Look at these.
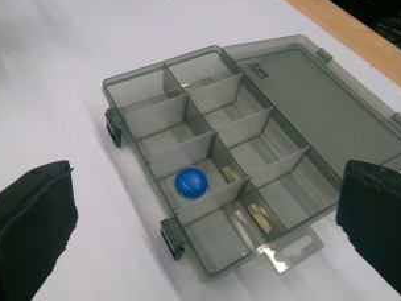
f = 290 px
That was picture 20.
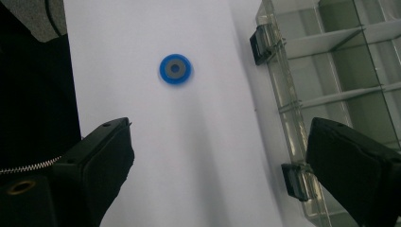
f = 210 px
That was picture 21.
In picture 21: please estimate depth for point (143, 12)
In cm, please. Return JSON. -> {"estimate_cm": 20}
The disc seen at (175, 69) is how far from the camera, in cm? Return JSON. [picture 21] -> {"estimate_cm": 19}
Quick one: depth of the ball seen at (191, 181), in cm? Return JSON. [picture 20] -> {"estimate_cm": 25}
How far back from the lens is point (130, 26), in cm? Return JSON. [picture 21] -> {"estimate_cm": 20}
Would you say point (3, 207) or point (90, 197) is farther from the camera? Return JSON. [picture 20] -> {"estimate": "point (90, 197)"}
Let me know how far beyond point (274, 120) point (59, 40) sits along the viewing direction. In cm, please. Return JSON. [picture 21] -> {"estimate_cm": 14}
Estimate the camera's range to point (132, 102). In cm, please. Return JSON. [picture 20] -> {"estimate_cm": 30}
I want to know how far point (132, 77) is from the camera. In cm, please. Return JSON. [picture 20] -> {"estimate_cm": 28}
